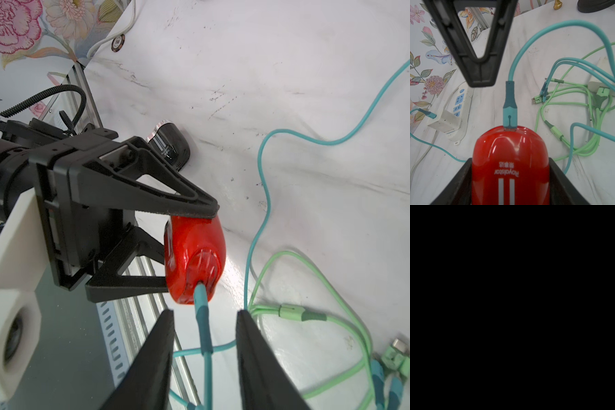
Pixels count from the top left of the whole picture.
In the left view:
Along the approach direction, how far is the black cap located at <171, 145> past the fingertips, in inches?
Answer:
About 9.8 in
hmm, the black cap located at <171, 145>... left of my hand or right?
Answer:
Left
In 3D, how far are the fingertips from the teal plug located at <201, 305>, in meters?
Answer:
About 0.025 m
